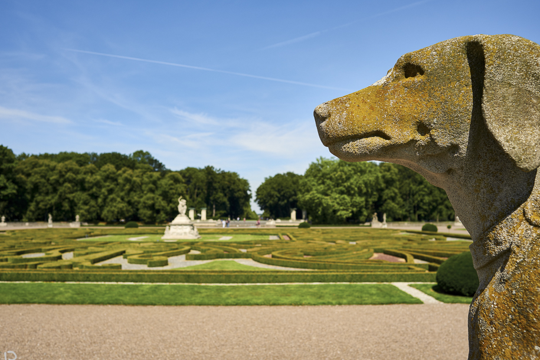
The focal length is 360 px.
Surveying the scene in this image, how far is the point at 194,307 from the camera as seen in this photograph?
10.3m

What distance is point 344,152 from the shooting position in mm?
2205

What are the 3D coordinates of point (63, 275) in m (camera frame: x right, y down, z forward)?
(-7.59, 3.50, 13.38)

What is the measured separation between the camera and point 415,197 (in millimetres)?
63053

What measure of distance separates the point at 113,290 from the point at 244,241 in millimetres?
12478

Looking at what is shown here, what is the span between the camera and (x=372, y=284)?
41.8ft

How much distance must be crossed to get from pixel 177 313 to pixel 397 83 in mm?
9161

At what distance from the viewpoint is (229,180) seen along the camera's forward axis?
259 ft

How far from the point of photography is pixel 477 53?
1.96m

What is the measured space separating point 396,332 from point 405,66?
7.61 meters

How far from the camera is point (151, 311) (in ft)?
32.3

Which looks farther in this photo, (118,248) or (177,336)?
(118,248)

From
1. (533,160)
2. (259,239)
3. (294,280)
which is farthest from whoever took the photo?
(259,239)

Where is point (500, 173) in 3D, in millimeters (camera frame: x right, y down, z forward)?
(1255, -33, 1981)

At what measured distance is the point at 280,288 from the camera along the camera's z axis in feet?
39.5

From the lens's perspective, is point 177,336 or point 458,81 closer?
point 458,81

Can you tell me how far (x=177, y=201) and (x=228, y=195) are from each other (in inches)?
901

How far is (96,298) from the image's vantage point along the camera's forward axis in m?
10.9

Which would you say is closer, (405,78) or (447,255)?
(405,78)

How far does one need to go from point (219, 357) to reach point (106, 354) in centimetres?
223

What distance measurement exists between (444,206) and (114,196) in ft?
173

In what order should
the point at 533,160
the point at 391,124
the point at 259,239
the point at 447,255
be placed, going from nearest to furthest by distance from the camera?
the point at 533,160
the point at 391,124
the point at 447,255
the point at 259,239

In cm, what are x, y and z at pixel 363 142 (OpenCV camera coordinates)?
(55, -22, 214)
